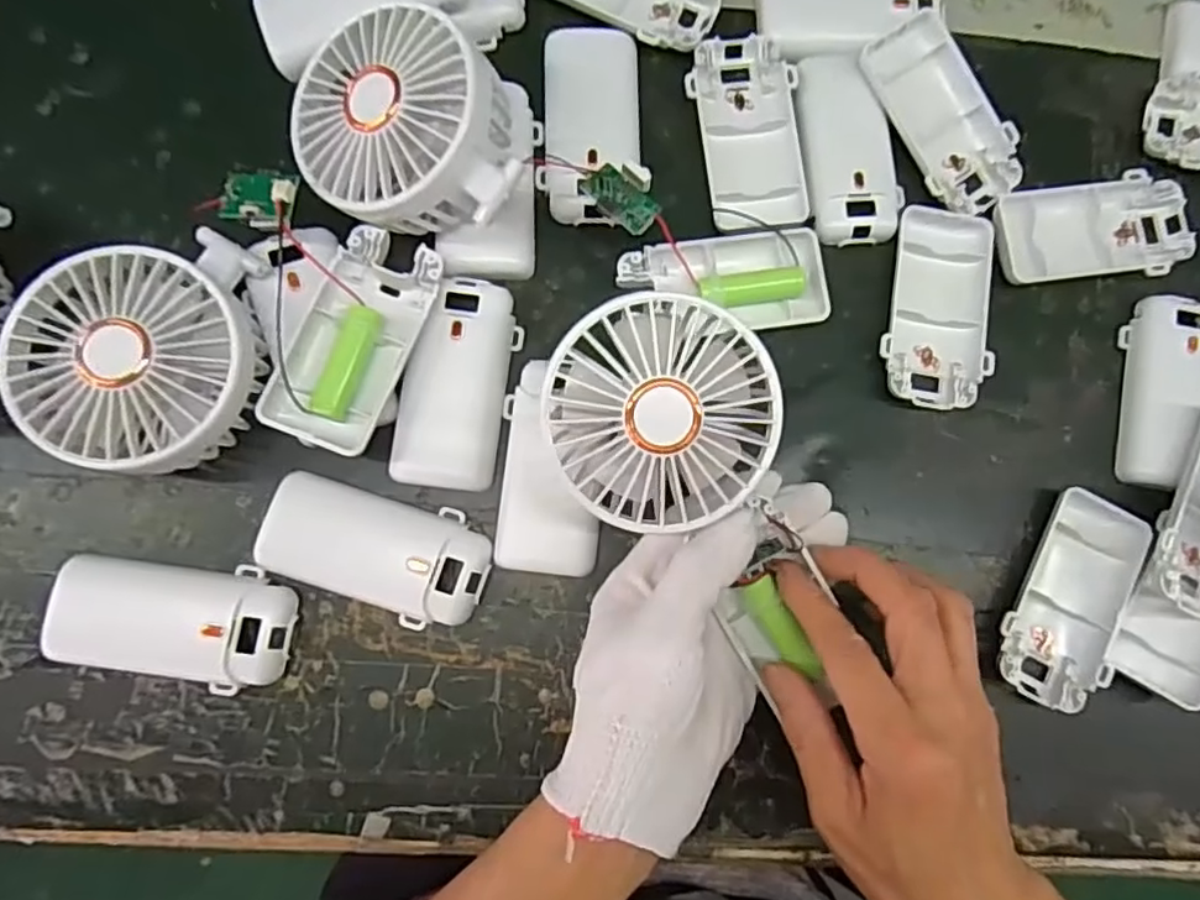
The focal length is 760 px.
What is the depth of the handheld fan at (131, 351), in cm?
31.0
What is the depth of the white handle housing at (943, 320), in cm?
35.8
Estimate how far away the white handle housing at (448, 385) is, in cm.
33.1
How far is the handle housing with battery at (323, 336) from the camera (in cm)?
32.3
